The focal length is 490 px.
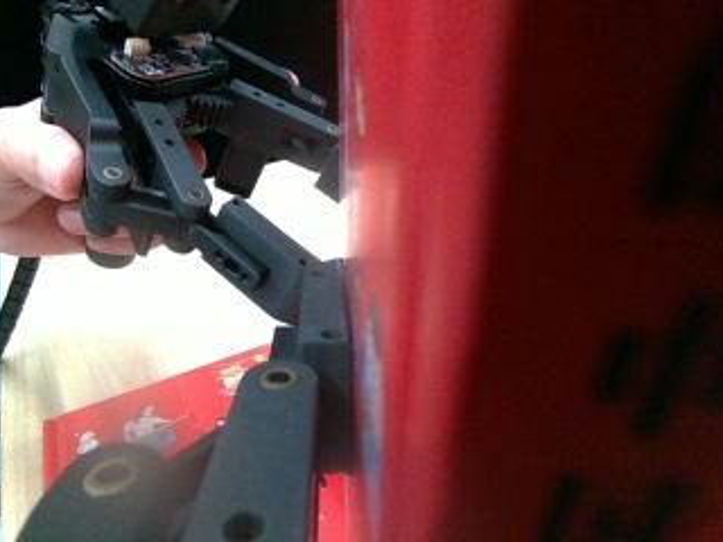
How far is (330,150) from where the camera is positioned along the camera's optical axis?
0.652ft

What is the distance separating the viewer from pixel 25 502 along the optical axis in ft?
0.757

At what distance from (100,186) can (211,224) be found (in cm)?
3.2

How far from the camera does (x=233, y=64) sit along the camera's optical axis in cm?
19.9

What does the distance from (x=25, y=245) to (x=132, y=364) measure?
0.108 m

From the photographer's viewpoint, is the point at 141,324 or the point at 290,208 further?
the point at 290,208

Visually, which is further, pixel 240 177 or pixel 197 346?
pixel 197 346

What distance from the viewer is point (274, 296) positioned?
0.145m

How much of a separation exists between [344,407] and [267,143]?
0.454 ft

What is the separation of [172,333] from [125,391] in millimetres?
52

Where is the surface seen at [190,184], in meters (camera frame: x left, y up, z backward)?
(0.050, 0.026, -0.141)

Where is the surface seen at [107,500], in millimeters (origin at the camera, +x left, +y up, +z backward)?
(29, -26, -53)

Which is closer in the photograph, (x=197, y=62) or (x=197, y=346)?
(x=197, y=62)

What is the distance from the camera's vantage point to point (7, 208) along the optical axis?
20.2 cm

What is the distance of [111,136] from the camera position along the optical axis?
134 mm

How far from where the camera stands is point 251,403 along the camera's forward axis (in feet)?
0.233

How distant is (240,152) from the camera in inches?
8.11
